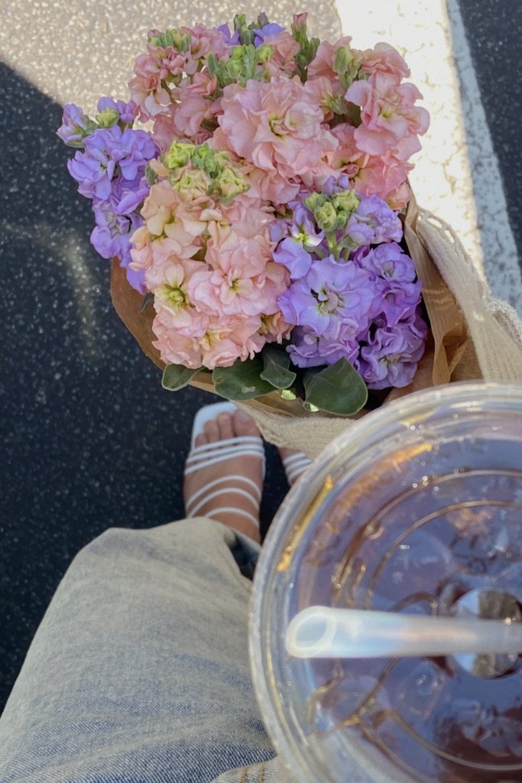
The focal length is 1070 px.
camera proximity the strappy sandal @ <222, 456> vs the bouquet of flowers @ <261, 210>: the bouquet of flowers
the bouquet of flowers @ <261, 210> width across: 23 centimeters
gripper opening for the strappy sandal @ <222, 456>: 9 centimeters
